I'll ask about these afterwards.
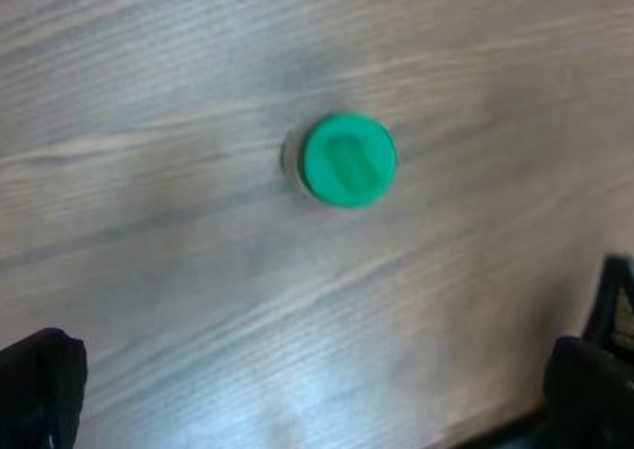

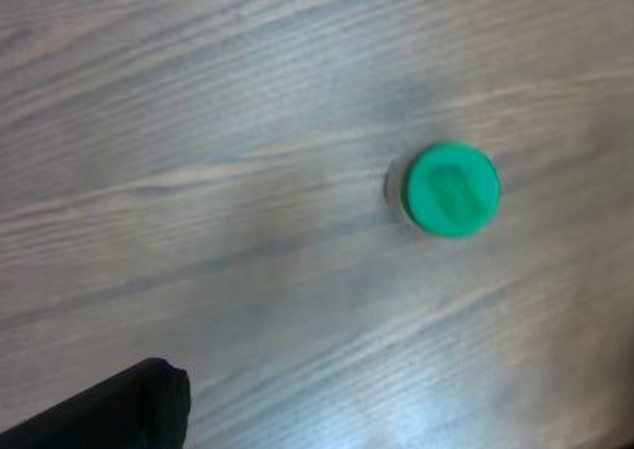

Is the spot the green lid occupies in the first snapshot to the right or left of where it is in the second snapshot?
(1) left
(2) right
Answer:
(1)
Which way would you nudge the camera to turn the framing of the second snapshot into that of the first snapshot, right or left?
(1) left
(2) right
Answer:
(2)
